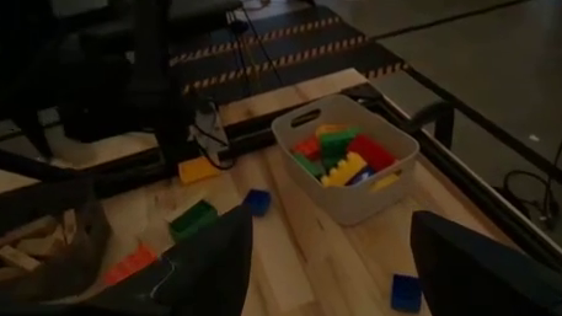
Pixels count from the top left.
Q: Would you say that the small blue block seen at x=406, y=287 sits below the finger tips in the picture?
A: Yes
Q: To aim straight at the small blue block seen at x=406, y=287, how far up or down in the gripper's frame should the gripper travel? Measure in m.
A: Down by 0.229 metres
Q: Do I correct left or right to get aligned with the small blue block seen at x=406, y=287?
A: Right
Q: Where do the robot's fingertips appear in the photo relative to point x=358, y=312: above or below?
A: Above
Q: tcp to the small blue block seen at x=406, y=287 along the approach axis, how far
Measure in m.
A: 0.258 metres
